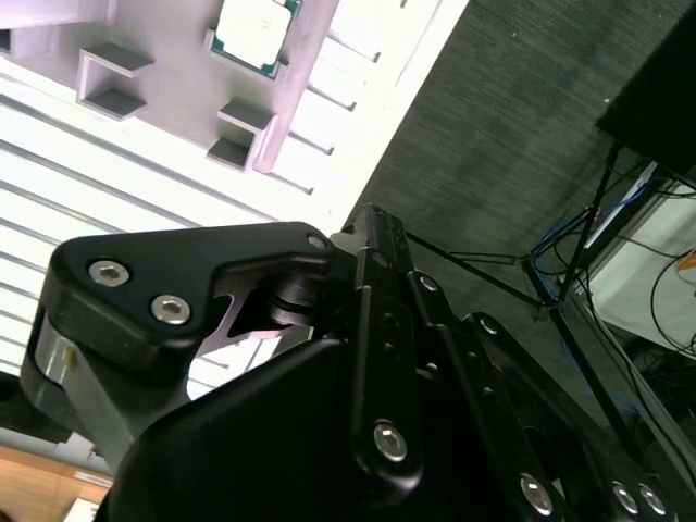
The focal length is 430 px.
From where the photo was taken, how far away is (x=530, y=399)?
10.3 centimetres

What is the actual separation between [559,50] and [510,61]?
0.388 ft

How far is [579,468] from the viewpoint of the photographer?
9.0 centimetres

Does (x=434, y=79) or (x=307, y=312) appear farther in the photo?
(x=434, y=79)

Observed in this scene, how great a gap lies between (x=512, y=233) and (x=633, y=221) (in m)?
0.32

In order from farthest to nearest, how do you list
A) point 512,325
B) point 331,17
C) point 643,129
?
point 512,325
point 643,129
point 331,17

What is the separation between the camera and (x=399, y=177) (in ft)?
4.07

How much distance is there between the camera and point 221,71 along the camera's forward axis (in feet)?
1.04

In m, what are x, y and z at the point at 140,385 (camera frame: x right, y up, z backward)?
(-0.035, -0.022, -0.073)

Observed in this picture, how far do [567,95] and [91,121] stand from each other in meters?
1.13

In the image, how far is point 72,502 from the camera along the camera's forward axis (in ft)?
2.84

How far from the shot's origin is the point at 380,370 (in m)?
0.08

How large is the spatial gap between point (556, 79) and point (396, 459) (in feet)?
4.10

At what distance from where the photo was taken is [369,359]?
81mm

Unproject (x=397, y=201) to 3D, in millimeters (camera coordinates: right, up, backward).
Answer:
(151, 165, -1279)

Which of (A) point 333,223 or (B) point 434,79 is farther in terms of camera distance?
(B) point 434,79

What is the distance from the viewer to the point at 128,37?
0.31m

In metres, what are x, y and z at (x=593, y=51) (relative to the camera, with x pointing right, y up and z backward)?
(0.608, 0.508, -1.050)

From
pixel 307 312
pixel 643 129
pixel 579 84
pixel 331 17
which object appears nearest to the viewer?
pixel 307 312

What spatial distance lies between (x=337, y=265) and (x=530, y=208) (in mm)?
1293

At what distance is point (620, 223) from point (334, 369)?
129.3cm

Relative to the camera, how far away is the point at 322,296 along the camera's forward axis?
4.44 inches

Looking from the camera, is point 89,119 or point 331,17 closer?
point 331,17
